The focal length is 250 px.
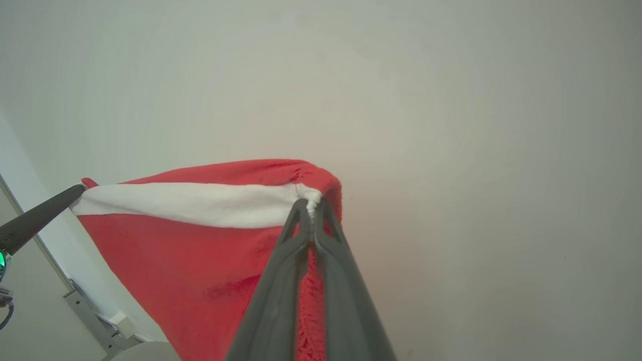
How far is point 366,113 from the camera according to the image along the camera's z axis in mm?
257

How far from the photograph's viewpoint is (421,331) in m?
0.318

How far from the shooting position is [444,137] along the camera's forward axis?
0.230 m

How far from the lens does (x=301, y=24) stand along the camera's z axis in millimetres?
279

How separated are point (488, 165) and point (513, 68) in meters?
0.080

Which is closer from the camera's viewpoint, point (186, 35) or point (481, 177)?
point (481, 177)

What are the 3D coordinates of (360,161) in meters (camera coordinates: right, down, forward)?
(0.044, -0.045, 0.278)

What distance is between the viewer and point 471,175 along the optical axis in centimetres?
23.0

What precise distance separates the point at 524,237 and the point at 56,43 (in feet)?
2.860

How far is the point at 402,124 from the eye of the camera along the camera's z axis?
9.59 inches

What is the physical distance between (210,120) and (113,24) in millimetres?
256

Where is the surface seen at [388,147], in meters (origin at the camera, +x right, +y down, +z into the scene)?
(0.070, -0.057, 0.258)

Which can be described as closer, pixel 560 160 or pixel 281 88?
pixel 560 160

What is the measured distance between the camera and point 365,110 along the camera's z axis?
0.257m

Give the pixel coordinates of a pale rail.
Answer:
[100,320]

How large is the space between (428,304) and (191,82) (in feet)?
1.547

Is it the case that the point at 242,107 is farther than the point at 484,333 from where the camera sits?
Yes

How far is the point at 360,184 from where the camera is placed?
0.944 feet
